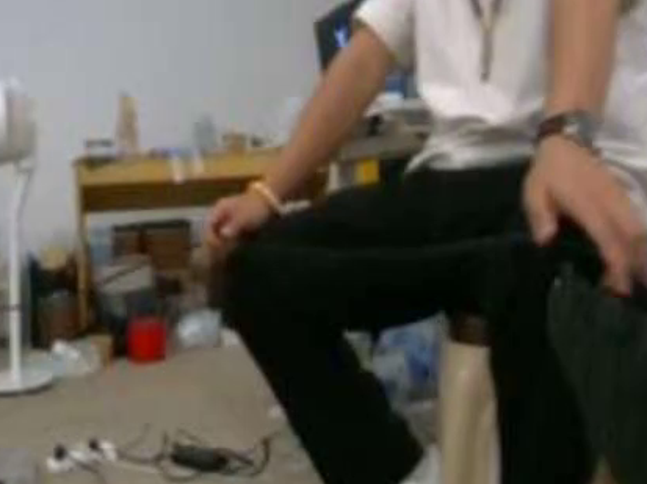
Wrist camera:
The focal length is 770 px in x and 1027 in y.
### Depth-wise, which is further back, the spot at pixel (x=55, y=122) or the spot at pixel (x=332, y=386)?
The spot at pixel (x=55, y=122).

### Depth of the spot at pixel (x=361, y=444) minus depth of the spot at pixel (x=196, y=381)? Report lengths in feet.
-6.4 ft.

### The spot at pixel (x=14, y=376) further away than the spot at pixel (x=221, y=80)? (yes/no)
No.

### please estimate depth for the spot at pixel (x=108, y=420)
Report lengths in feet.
8.8 ft.

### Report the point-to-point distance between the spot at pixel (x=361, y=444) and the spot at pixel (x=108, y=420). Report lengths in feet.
5.6 ft.

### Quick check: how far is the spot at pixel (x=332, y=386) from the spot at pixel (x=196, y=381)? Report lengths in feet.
6.7 ft.

